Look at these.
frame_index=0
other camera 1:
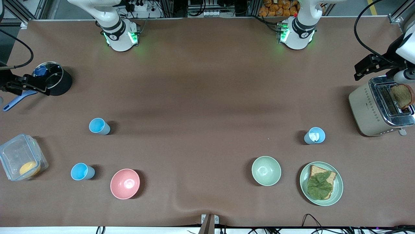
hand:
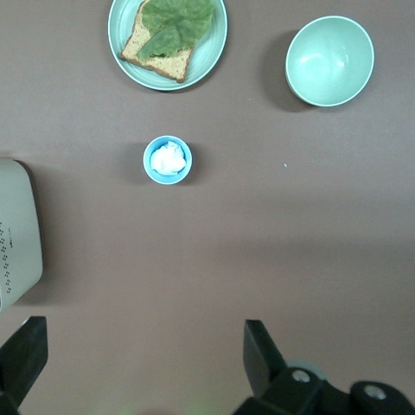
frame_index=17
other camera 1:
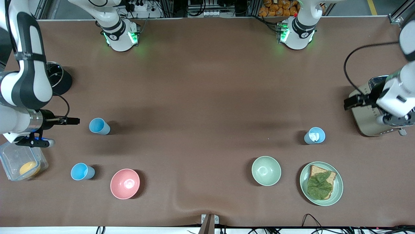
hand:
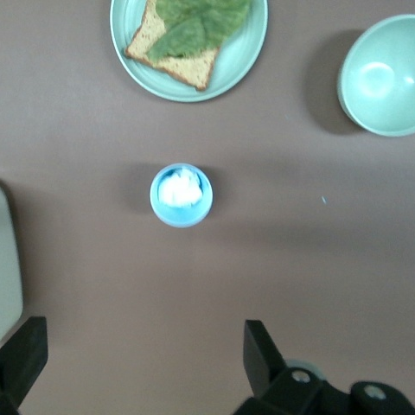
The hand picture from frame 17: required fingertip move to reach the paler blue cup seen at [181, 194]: Right 3 cm / up 6 cm / forward 30 cm.
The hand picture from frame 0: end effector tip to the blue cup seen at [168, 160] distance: 44 cm.
